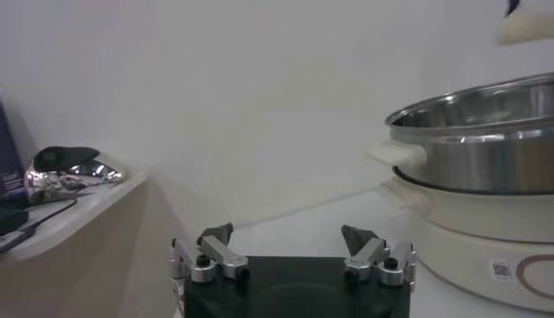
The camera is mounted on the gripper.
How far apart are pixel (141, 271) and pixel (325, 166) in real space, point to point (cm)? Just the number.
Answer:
55.7
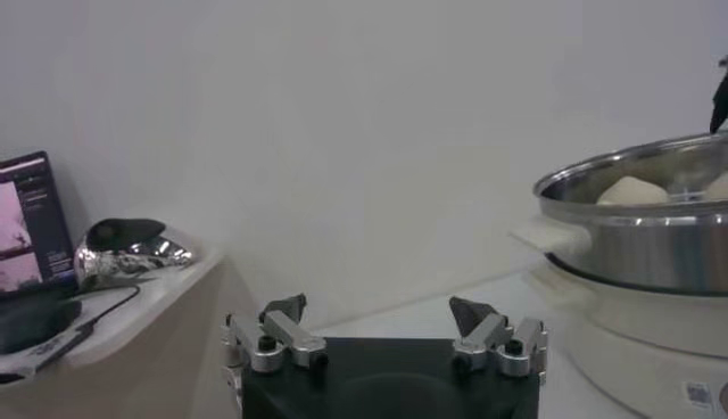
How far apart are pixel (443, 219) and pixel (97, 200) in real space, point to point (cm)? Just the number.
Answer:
64.5
